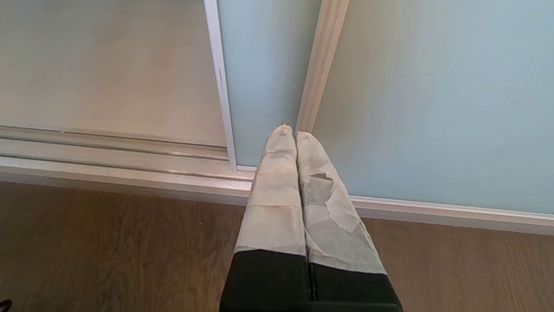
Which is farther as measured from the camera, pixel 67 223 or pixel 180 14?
pixel 180 14

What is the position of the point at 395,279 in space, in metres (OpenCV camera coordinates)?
(0.240, 0.251, 0.691)

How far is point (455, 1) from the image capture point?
28.8 centimetres

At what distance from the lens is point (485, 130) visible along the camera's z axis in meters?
0.452

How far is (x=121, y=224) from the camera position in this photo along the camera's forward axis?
700 millimetres

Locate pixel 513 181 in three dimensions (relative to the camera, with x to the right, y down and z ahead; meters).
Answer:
(0.393, 0.042, 0.576)

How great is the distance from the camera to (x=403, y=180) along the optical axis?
596mm

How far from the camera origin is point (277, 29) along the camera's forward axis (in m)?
0.364

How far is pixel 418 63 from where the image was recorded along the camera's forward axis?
0.352m

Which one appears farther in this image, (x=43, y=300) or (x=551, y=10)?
(x=43, y=300)

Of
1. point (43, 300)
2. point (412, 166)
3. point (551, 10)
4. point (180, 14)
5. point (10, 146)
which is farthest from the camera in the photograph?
point (180, 14)

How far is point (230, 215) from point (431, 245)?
0.433 meters

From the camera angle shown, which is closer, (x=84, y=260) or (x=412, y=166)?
(x=412, y=166)

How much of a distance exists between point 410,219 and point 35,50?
0.968 meters

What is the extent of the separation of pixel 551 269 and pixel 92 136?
1014 millimetres

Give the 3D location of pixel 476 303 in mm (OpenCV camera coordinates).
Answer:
(399, 295, 685)

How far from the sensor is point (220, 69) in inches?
16.71

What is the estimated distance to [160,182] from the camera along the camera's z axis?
678mm

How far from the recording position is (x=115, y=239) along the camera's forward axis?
0.687 meters

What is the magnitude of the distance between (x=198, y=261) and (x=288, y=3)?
0.532 m

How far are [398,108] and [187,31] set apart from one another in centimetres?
62.8

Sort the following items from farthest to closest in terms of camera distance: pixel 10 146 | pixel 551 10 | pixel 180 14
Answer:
pixel 180 14 → pixel 10 146 → pixel 551 10

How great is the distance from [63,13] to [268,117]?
28.22 inches
